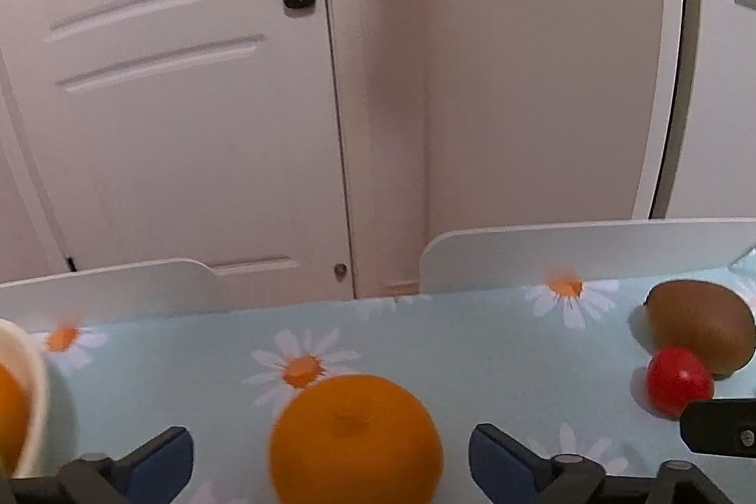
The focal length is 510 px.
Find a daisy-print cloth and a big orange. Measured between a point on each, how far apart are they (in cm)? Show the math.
Daisy-print cloth: at (548, 362), depth ≈ 22.0 cm
Big orange: at (353, 450), depth ≈ 14.7 cm
Difference across the image ≈ 9.6 cm
Depth difference = 22.0 - 14.7 = 7.3 cm
Straight-line distance = √(difference across the image² + depth difference²) = √(9.6² + 7.3²) = 12.1 cm
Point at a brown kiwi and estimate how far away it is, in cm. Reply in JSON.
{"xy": [706, 319], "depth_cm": 19.1}
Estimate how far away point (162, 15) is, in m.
0.863
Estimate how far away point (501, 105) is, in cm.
56.9
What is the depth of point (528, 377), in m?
0.215
